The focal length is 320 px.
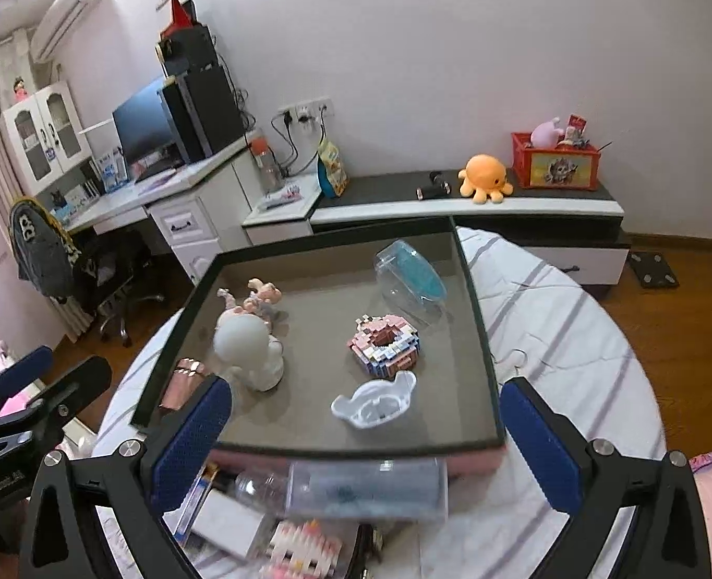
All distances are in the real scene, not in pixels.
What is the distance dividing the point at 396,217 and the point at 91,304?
1660 mm

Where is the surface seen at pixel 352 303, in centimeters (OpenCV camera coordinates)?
(-0.3, 1.4, 32.8)

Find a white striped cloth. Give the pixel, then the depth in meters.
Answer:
[551,328], 0.244 meters

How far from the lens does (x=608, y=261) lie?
936 mm

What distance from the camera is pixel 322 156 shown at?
3.881 feet

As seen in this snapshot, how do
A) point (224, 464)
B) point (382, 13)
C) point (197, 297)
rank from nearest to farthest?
1. point (224, 464)
2. point (197, 297)
3. point (382, 13)

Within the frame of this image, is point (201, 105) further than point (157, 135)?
No

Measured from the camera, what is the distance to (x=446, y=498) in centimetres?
13.2

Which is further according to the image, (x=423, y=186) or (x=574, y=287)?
(x=423, y=186)

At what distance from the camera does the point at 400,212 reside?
3.466ft

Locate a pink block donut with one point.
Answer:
(385, 343)

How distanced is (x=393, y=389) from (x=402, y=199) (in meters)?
1.021

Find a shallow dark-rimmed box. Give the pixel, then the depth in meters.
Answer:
[479,307], 0.215 meters

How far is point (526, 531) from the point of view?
5.40 inches

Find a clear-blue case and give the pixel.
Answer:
[411,281]

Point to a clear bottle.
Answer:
(349, 489)

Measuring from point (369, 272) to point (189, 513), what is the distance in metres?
0.298

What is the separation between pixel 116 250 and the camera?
1466mm

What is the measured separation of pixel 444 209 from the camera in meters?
1.018

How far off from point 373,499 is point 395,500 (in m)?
0.011

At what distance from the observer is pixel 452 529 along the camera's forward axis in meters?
0.154

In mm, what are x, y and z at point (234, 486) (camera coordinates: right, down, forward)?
(-93, 149, 199)
